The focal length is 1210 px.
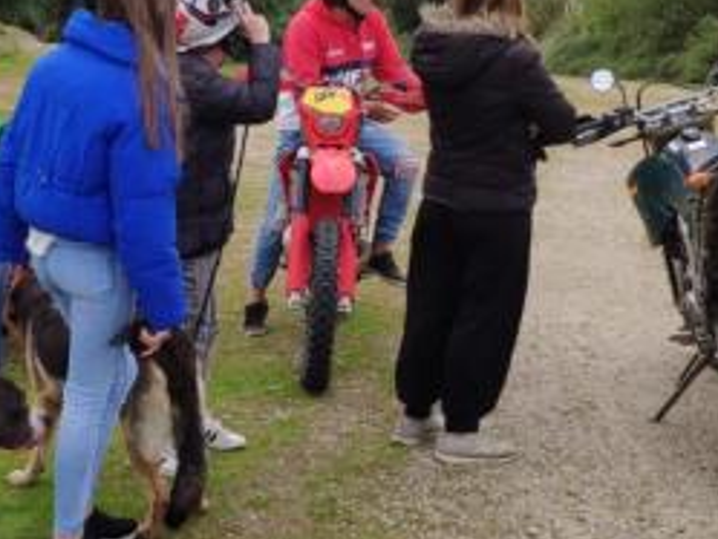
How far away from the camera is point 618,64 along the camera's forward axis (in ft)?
94.3

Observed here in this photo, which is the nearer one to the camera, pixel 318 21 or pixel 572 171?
pixel 318 21

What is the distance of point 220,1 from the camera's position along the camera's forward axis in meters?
3.95

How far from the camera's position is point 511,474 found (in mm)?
4762

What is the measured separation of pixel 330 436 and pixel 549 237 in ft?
13.6

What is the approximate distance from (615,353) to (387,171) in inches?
61.2

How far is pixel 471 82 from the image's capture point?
4380 mm

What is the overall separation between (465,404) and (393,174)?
2.26 meters

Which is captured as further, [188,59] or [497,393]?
[497,393]

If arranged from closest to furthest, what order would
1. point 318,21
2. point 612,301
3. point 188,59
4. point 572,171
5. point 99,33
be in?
point 99,33 → point 188,59 → point 318,21 → point 612,301 → point 572,171

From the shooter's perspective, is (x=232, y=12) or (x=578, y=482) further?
(x=578, y=482)

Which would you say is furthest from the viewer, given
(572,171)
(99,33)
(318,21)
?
(572,171)

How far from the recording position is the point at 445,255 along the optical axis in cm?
465

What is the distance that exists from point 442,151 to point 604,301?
298 centimetres

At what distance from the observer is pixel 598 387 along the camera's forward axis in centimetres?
577

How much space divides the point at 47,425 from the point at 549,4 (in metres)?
37.1

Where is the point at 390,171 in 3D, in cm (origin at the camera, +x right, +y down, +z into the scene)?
(17, -55, 678)

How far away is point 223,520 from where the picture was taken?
13.9 ft

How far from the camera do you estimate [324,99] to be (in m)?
5.53

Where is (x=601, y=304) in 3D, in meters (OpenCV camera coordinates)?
(1.37, 0.19, 7.17)

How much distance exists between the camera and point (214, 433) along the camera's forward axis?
4849mm

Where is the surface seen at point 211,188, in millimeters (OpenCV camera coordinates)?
(-519, -284, 4237)

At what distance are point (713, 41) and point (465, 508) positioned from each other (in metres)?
22.8
